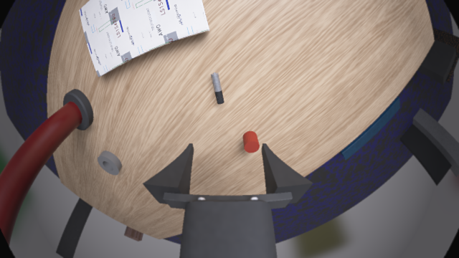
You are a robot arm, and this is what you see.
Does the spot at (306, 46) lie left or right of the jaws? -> Right
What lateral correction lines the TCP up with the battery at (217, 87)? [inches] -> 0.5 in to the left
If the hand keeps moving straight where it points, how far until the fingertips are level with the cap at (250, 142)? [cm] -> Roughly 6.5 cm
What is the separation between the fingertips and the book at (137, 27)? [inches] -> Roughly 7.2 in
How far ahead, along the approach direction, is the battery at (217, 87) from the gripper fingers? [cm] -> Roughly 9.2 cm
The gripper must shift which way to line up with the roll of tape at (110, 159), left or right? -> Left
